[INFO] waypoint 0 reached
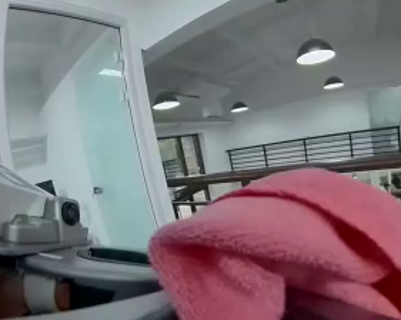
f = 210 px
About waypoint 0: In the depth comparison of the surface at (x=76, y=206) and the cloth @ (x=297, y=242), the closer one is the cloth @ (x=297, y=242).
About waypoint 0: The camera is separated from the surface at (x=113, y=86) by 72.7 in.
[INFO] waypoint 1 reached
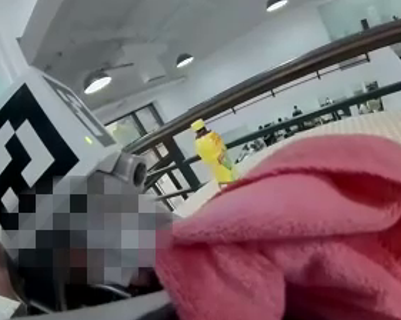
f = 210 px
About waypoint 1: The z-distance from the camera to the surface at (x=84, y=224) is 4.4 in.
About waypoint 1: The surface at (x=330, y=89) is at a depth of 218.6 in.
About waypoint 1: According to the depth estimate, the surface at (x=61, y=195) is 4.5 in from the camera.
